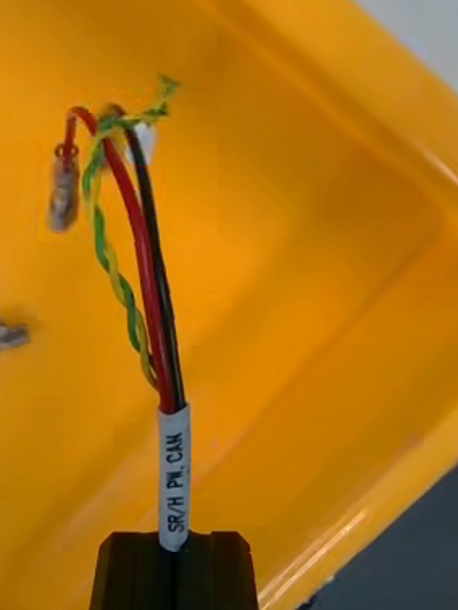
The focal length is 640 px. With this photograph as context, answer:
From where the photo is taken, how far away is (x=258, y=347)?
25.1cm

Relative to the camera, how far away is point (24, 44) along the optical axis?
18.7 cm

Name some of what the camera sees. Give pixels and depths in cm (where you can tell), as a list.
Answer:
- cable (145, 260)
- yellow bin (337, 259): 23.9 cm
- white sleeve (173, 476)

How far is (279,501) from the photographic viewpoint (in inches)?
9.22

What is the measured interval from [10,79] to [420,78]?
123 millimetres

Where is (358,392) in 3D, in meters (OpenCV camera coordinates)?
(0.045, 0.030, 0.231)

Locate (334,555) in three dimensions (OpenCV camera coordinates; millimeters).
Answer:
(33, 79, 214)

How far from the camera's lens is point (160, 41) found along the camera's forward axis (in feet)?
0.635

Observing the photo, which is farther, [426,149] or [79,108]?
[79,108]

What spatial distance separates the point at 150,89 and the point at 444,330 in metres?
0.123

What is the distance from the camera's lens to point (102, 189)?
21.2cm

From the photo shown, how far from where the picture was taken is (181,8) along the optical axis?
19.0 cm

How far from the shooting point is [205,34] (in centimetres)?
19.5

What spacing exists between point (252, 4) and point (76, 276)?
0.123m

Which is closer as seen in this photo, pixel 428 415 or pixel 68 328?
pixel 428 415

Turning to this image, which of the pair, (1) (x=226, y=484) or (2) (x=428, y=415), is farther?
(1) (x=226, y=484)

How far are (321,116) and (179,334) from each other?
95 millimetres

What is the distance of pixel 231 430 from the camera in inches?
10.53
